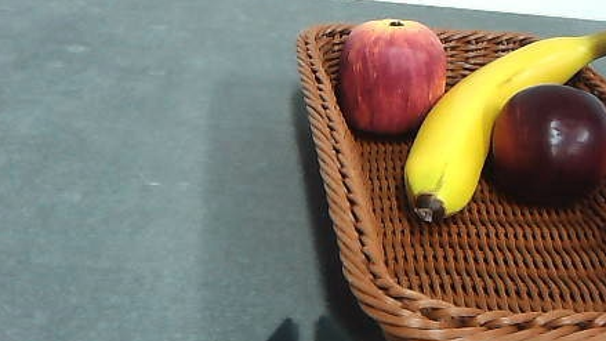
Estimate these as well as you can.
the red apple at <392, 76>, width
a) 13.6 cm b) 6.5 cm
b
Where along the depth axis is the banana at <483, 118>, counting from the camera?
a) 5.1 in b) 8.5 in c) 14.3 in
c
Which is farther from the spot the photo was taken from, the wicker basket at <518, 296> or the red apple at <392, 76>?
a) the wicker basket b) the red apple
b
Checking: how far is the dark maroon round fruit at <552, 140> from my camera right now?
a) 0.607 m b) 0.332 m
b
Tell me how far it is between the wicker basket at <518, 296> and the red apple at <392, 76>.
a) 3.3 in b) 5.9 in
b
